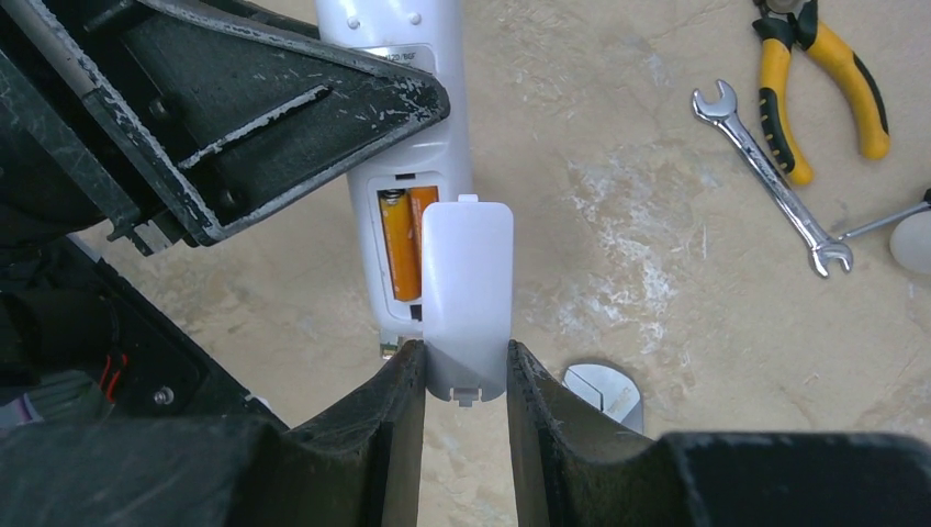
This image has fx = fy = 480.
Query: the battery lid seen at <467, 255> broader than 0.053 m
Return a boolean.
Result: false
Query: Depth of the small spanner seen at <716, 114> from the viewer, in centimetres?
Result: 28.1 cm
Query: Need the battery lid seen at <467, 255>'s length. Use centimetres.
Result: 6.5 cm
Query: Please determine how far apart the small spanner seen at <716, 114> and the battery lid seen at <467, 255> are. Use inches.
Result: 8.7 in
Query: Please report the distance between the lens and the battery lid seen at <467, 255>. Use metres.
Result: 0.141 m
